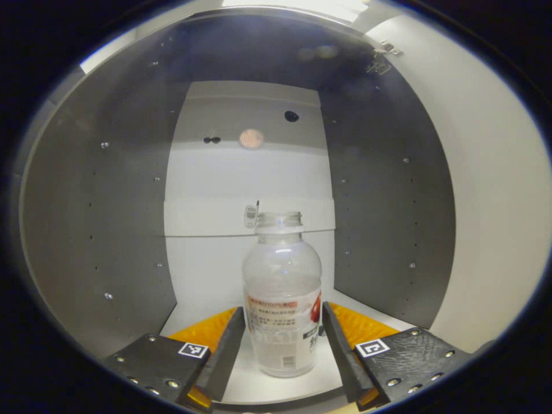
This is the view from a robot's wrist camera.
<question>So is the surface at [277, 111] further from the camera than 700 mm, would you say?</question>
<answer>No.</answer>
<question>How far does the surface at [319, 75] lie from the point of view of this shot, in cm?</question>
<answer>36.4 cm.</answer>
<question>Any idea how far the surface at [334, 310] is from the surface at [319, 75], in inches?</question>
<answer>22.1 in.</answer>
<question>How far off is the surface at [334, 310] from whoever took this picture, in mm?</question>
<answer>127 mm.</answer>
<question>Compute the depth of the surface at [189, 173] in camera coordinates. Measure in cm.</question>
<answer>33.1 cm.</answer>
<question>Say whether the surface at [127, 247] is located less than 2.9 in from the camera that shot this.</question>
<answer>No.</answer>
